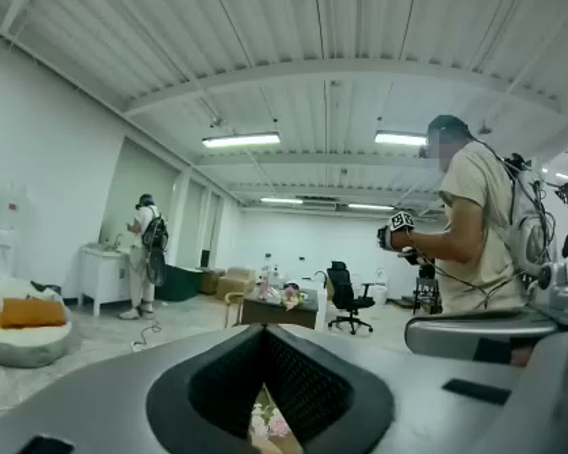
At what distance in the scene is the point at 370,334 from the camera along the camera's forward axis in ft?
9.488

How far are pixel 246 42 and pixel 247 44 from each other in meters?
0.020

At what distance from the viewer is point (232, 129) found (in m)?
2.629

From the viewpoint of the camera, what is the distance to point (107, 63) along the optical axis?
4.688 ft

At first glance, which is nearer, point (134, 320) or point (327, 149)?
point (134, 320)

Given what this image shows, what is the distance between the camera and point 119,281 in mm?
2086

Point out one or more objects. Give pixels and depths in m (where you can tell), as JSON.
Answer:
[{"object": "swivel chair", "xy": [349, 297], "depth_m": 3.273}, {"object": "water dispenser", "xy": [6, 232]}, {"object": "beanbag", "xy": [23, 332]}]

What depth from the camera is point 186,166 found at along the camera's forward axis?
3.916 meters

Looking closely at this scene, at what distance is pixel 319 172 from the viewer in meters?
4.305

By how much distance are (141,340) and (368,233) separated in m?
5.201

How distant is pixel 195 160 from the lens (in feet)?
12.742

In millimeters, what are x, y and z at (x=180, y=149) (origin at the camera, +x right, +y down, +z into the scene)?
(-1931, -1478, 3442)

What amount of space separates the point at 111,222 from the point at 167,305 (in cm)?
154.6

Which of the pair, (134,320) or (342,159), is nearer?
(134,320)

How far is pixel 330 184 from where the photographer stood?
4896mm

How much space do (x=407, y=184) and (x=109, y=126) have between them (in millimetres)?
5726

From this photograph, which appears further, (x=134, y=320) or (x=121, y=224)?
(x=121, y=224)

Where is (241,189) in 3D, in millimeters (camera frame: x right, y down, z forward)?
(-1073, -983, 5134)
